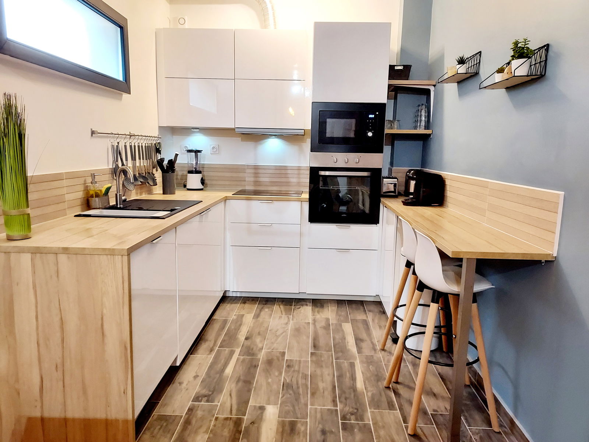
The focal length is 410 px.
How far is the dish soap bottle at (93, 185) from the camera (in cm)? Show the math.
Endpoints: (93, 172), (94, 197)
Real size ≈ 14.9 cm
Size in pixels = √((94 - 93)² + (197 - 172)²) = 25 px
Depth = focal length · real size / size in pixels = 410 · 14.9 / 25 = 244.4 cm
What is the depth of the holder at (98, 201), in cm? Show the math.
Endpoints: (88, 204), (109, 201)
Real size ≈ 13.3 cm
Size in pixels = √((109 - 88)² + (204 - 201)²) = 21 px
Depth = focal length · real size / size in pixels = 410 · 13.3 / 21 = 259.7 cm
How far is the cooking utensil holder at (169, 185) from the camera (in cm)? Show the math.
Endpoints: (168, 173), (169, 194)
Real size ≈ 18.4 cm
Size in pixels = √((169 - 168)² + (194 - 173)²) = 21 px
Depth = focal length · real size / size in pixels = 410 · 18.4 / 21 = 359.2 cm
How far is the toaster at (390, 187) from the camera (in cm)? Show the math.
Endpoints: (389, 176), (389, 196)
Real size ≈ 18.1 cm
Size in pixels = 196 - 176 = 20 px
Depth = focal length · real size / size in pixels = 410 · 18.1 / 20 = 371.1 cm
